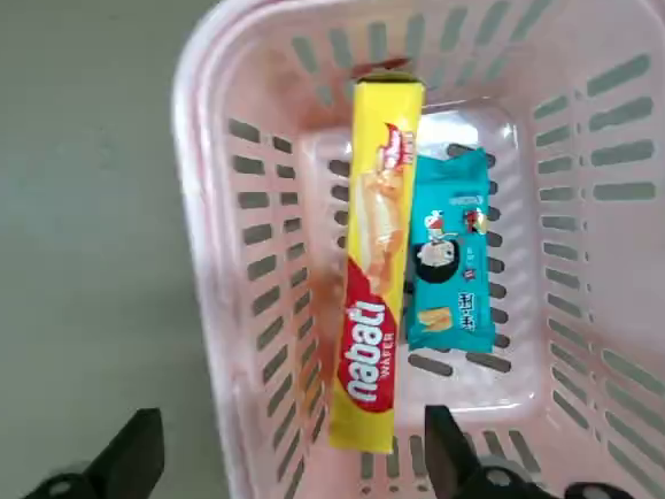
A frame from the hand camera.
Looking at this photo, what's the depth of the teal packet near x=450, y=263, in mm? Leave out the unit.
280
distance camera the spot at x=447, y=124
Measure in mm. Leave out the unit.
305
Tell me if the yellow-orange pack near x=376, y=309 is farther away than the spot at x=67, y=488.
Yes
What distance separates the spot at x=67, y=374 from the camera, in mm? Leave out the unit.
357
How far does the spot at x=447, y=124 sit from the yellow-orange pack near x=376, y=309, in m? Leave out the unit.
0.151
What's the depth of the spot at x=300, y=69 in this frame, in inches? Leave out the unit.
8.6
